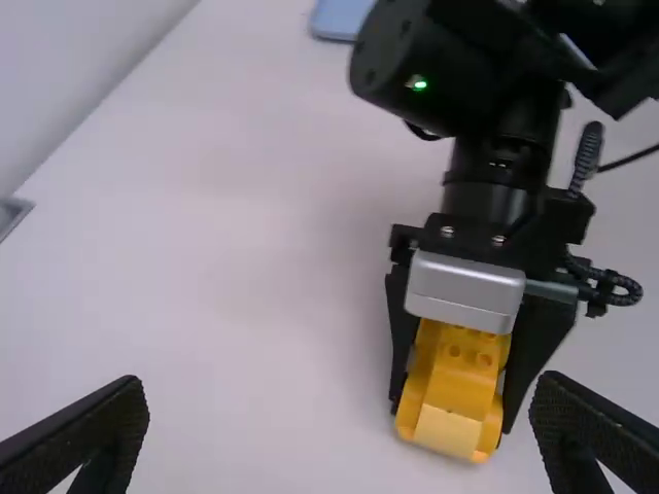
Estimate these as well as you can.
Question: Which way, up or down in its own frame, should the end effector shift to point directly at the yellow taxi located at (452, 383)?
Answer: In the gripper frame, pointing straight at the yellow taxi located at (452, 383) requires the gripper to move down.

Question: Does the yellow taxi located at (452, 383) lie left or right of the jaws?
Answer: With the gripper as reference, the yellow taxi located at (452, 383) sits to the right.

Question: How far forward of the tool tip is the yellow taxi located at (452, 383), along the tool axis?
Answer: The gripper's remaining advance to be level with the yellow taxi located at (452, 383) is 3.6 in.

